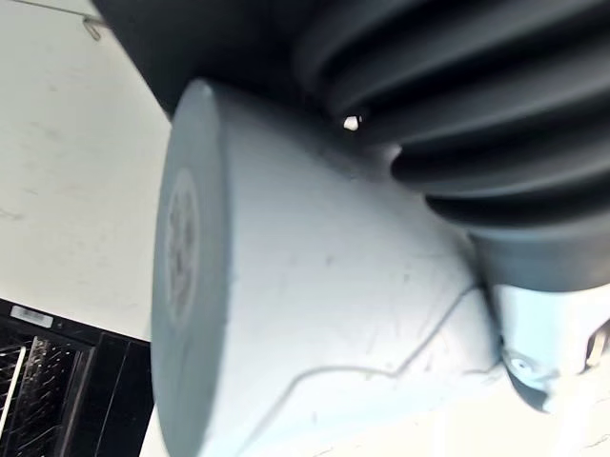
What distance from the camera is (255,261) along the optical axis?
0.169 ft

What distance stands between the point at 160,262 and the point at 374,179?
6.7cm

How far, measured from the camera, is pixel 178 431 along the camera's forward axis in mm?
64

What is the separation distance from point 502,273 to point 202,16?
9.0cm

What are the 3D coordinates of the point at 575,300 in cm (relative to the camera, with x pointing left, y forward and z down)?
(-5.7, 6.3, 1.4)

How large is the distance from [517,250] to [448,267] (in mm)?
15

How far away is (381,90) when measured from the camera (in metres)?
0.058

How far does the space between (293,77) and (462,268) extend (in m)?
0.064

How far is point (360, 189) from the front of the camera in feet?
0.214

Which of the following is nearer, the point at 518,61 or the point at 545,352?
the point at 518,61

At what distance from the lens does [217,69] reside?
7.3 centimetres

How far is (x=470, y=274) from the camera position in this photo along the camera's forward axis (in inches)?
2.95

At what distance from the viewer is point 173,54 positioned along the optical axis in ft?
0.238

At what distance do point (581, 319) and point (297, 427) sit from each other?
68 millimetres

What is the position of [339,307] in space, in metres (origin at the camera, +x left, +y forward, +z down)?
(-0.005, 0.058, 0.014)

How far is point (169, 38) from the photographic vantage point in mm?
69

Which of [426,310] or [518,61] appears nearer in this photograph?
[518,61]

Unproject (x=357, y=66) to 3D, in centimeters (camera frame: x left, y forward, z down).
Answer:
(-0.9, 6.1, -3.6)

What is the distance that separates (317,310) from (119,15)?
8.0 cm

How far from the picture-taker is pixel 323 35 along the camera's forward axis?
0.195 ft
